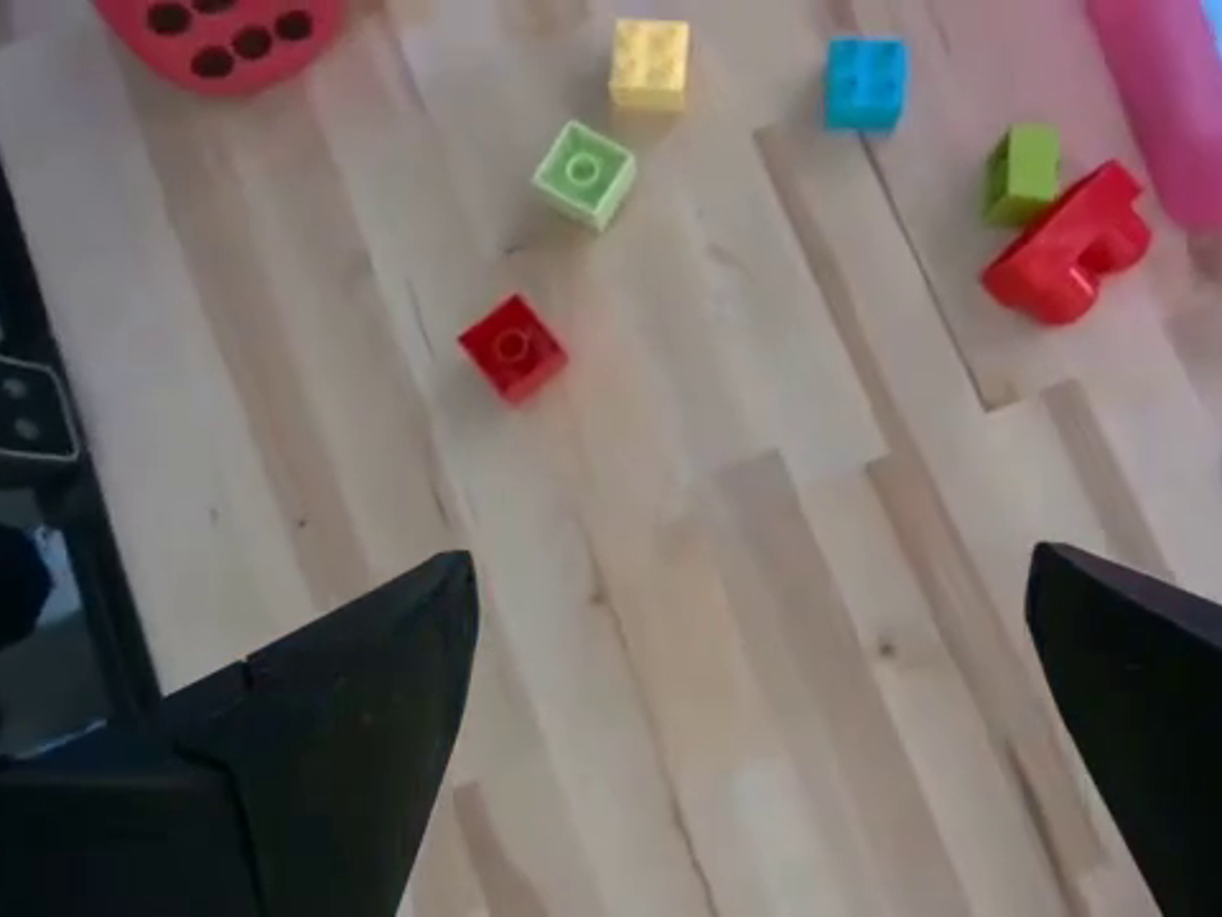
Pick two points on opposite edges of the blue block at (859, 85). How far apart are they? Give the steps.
True size ≈ 3.4 cm
Opposite edges: (826, 85), (907, 85)
Size in the image = 907 - 826 = 81 px
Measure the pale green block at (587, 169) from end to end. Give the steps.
True size ≈ 3.8 cm
Opposite edges: (563, 213), (606, 138)
Size in the image = sqrt((606 - 563)^2 + (213 - 138)^2) = 86 px
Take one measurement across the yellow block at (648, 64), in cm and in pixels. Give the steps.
True size ≈ 3.0 cm
Opposite edges: (613, 62), (684, 67)
Size in the image = sqrt((684 - 613)^2 + (67 - 62)^2) = 71 px
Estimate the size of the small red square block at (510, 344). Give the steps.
True size ≈ 3.5 cm
Opposite edges: (489, 316), (542, 385)
Size in the image = sqrt((542 - 489)^2 + (385 - 316)^2) = 87 px
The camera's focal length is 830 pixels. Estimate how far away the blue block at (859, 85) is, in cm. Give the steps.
Depth = focal length * true size / size in the image = 830 * 3.4 / 81 = 34.8 cm
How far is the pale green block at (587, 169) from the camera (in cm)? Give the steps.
Depth = focal length * true size / size in the image = 830 * 3.8 / 86 = 36.7 cm
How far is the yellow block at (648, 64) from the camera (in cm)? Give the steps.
Depth = focal length * true size / size in the image = 830 * 3.0 / 71 = 35.1 cm
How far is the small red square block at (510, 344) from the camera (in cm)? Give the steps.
Depth = focal length * true size / size in the image = 830 * 3.5 / 87 = 33.4 cm
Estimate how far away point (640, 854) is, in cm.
32.9
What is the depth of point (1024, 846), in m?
0.33
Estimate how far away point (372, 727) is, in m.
0.08
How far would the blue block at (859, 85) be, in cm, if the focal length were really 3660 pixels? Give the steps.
Depth = focal length * true size / size in the image = 3660 * 3.4 / 81 = 153.6 cm
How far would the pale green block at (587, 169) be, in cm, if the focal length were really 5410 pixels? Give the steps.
Depth = focal length * true size / size in the image = 5410 * 3.8 / 86 = 239.0 cm
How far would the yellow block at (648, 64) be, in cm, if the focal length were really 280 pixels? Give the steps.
Depth = focal length * true size / size in the image = 280 * 3.0 / 71 = 11.8 cm
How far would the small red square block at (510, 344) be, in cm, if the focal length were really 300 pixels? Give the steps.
Depth = focal length * true size / size in the image = 300 * 3.5 / 87 = 12.1 cm
